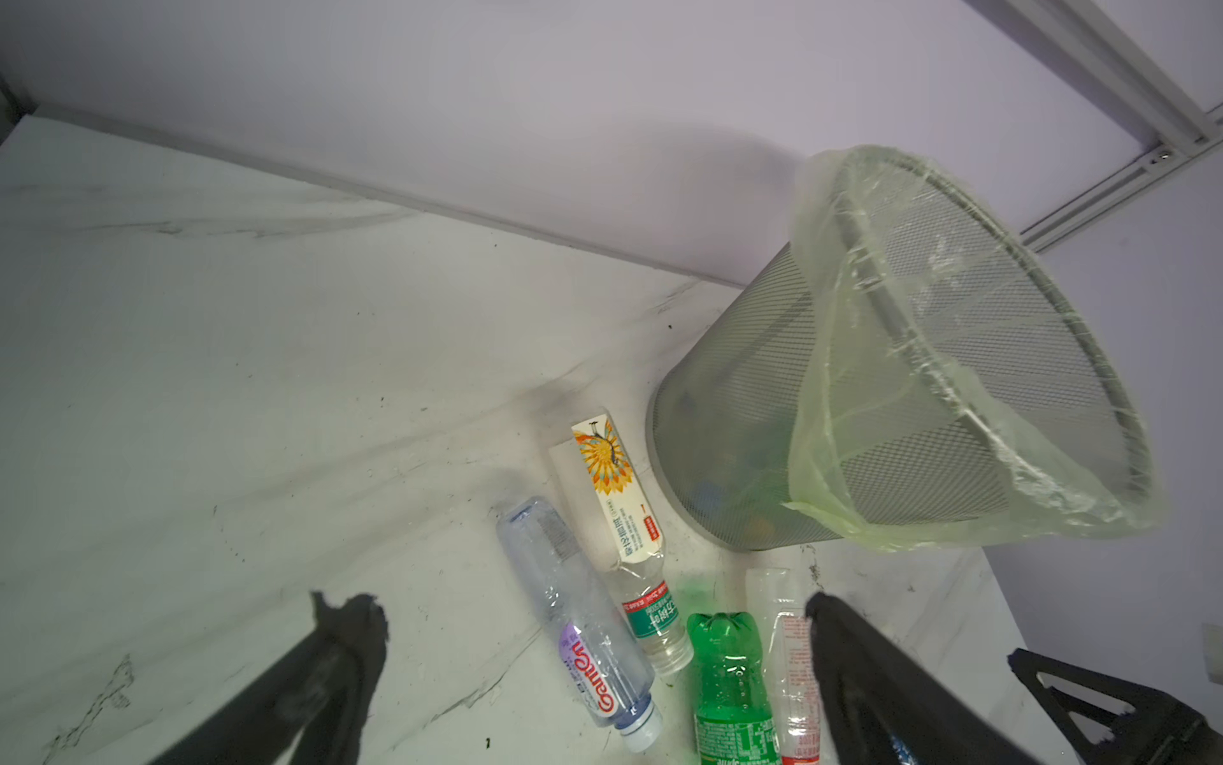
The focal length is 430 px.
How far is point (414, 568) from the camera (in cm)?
33.2
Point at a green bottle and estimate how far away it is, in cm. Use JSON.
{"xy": [736, 739], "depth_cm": 32.0}
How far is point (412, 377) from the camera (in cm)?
39.6
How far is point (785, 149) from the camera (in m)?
0.499
